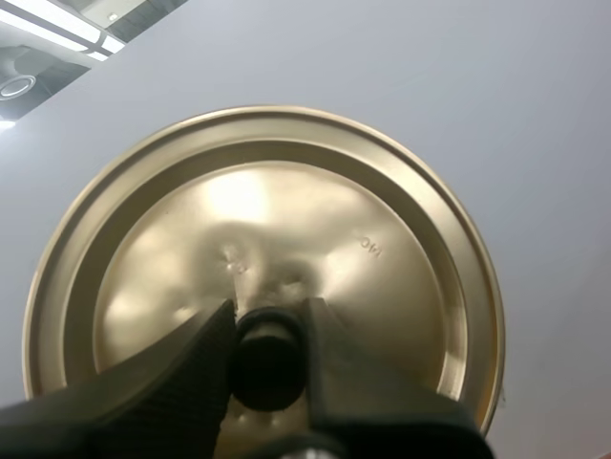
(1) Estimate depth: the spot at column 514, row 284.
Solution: About 45.8 centimetres
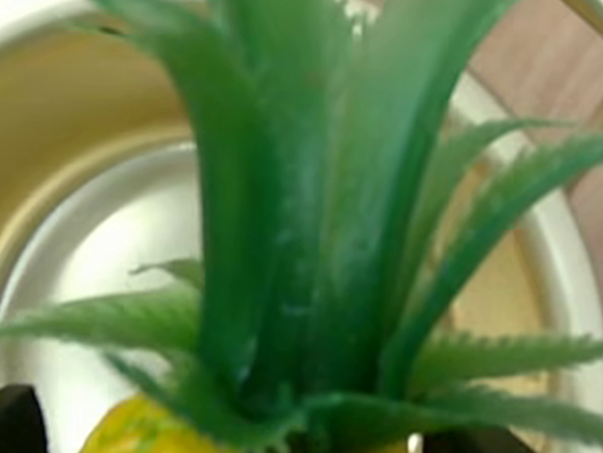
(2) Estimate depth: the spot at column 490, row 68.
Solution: About 23.5 centimetres
